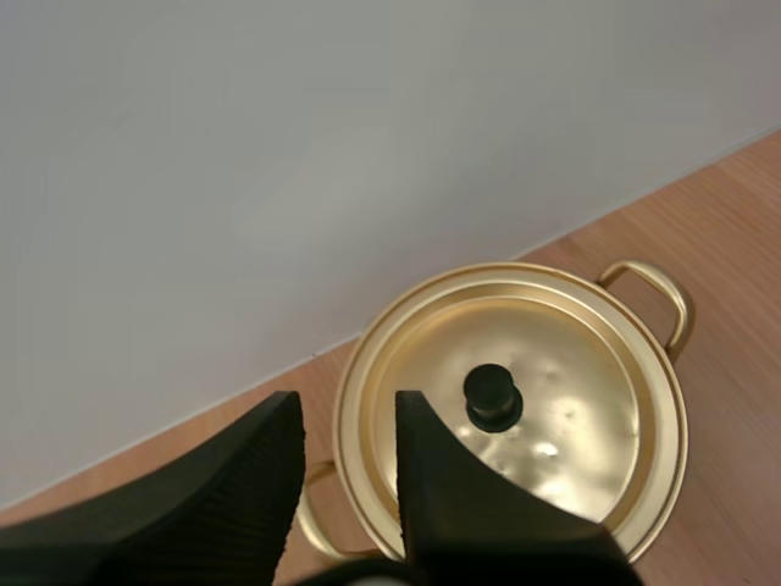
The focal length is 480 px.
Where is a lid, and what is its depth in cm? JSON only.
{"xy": [532, 363], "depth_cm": 24.1}
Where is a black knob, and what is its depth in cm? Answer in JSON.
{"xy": [494, 402], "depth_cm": 21.1}
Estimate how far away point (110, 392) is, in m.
0.310
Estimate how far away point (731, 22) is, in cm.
27.0
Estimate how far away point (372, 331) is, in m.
0.273
